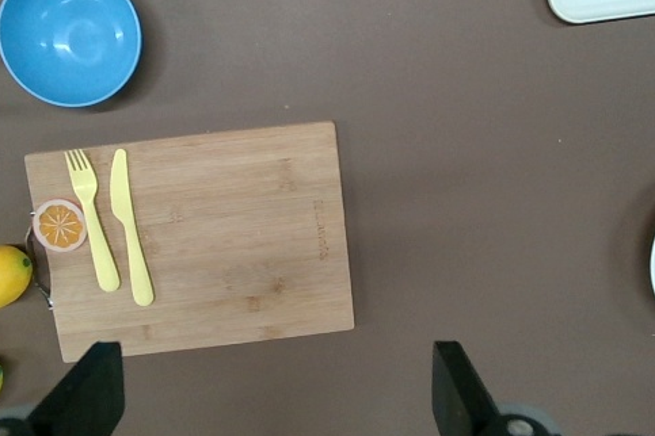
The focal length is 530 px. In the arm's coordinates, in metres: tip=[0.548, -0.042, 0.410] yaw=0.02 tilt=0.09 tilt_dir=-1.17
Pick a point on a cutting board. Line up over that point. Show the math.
Cutting board: pixel (240, 209)
Spot straight below the gripper: (290, 149)
Offset right in the picture ~ -0.055 m
Offset up in the picture ~ -0.064 m
Picture right, in the arm's axes = (cos(yaw), sin(yaw)) = (cos(0.02), sin(0.02)) = (1.000, 0.020)
Picture up, in the arm's axes = (-sin(yaw), cos(yaw)) = (-0.020, 1.000)
Move = offset right * picture right + offset up * picture up = -0.055 * (1.000, 0.020) + (-0.064) * (-0.020, 1.000) = (-0.054, -0.065) m
Target = tip + move = (0.548, -0.042) + (-0.054, -0.065) = (0.494, -0.107) m
Length of the move = sqrt((-0.054)**2 + (-0.065)**2) = 0.085 m
Lined up already (within 0.02 m)? 0.085 >= 0.02, so no
